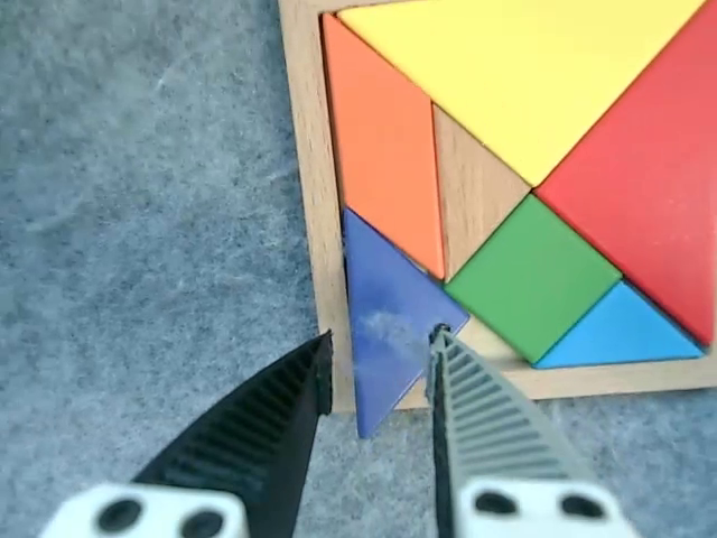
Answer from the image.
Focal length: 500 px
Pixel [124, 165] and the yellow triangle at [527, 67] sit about 115mm from each other.
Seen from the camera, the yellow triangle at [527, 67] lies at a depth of 130mm.
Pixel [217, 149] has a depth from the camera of 146mm.
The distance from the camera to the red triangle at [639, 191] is 134mm.
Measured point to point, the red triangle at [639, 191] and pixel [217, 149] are 116mm apart.
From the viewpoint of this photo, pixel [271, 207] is 149mm away.
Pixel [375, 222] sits 141mm from the camera.
